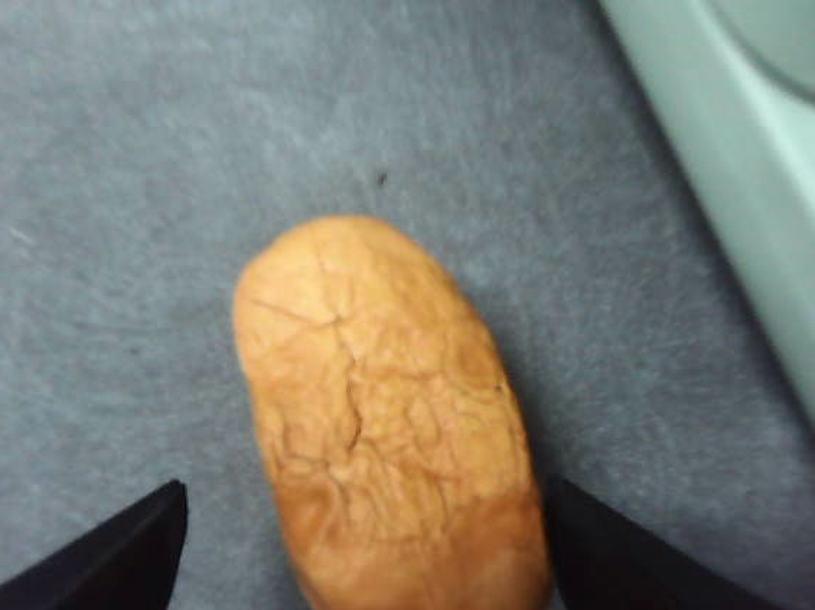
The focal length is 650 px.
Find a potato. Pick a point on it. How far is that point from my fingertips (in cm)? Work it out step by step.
Where the fingertips would meet: pixel (370, 500), depth ≈ 12.3 cm
Potato: pixel (390, 429), depth ≈ 11.6 cm
Ahead = object depth - fingertip depth = 11.6 - 12.3 = -0.7 cm
Right of the fingertips ≈ 0.4 cm
Down from the fingertips ≈ -1.4 cm
Straight-line distance = sqrt(ahead^2 + right^2 + down^2) = sqrt((-0.7)^2 + 0.4^2 + (-1.4)^2) = 1.6 cm
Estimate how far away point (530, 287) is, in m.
0.17
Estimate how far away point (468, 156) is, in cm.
18.6
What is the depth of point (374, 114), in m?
0.19
